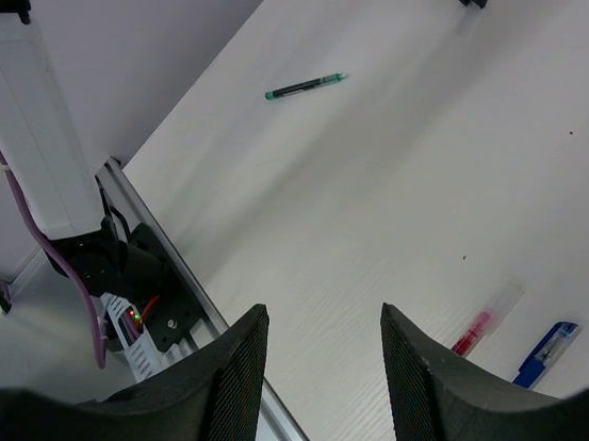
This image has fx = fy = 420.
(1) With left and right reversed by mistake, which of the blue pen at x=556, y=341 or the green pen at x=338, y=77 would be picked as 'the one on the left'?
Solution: The blue pen.
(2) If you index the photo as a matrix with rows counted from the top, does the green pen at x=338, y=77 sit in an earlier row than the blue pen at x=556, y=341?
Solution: Yes.
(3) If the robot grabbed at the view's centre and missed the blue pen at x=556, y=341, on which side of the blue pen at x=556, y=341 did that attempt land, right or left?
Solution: Left.
